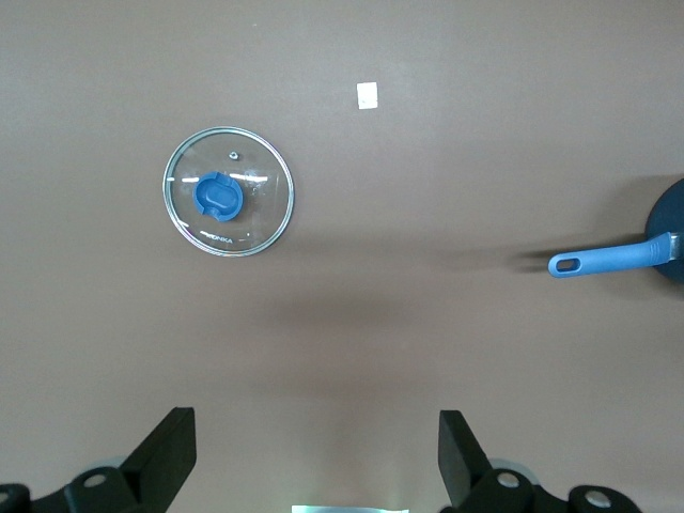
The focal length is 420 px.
Find out if pixel <237, 175> is farther than 1300 mm from the camera
(Y/N)
N

Which has more distance from the camera: pixel <619, 481> or pixel <252, 224>? Answer in a sentence.
Of pixel <252, 224> and pixel <619, 481>, the one farther from the camera is pixel <619, 481>.

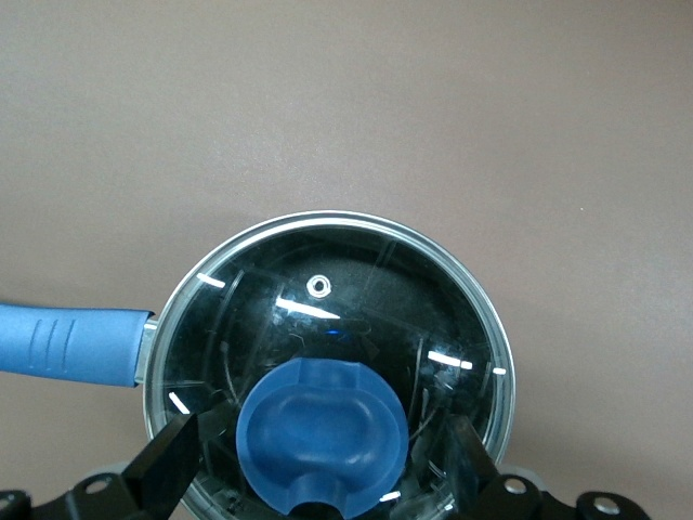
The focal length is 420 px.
Find out if pixel <524, 111> is farther than 600 mm from the camera
(Y/N)
N

Which has more distance from the camera: pixel <221, 430> or pixel <13, 208>? Answer in a sentence.
Of pixel <13, 208> and pixel <221, 430>, the one farther from the camera is pixel <13, 208>.

